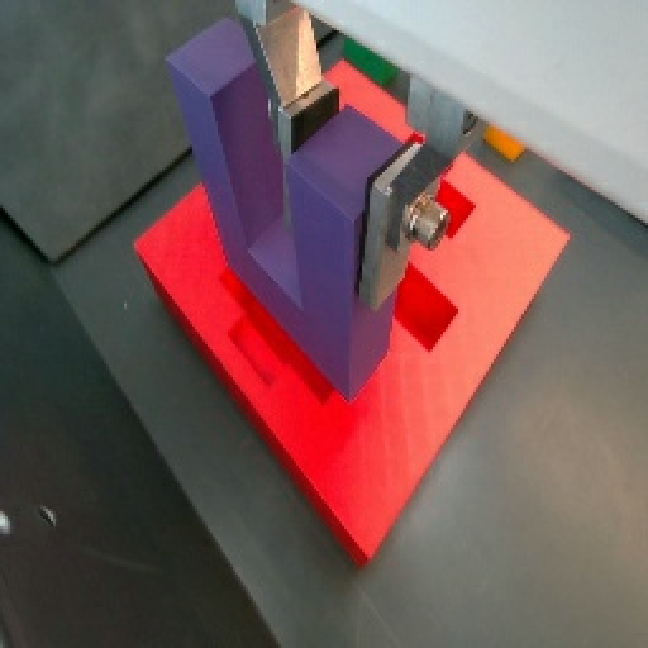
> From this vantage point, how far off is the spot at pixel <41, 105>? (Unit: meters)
0.329m.
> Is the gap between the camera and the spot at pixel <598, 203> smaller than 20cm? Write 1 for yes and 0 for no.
0
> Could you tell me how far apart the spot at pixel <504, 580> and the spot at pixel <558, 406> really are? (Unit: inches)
4.2in.
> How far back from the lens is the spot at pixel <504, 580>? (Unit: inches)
9.9in.
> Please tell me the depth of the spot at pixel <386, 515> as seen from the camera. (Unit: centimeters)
21.8cm.
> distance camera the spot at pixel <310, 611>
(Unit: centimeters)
24.7cm.
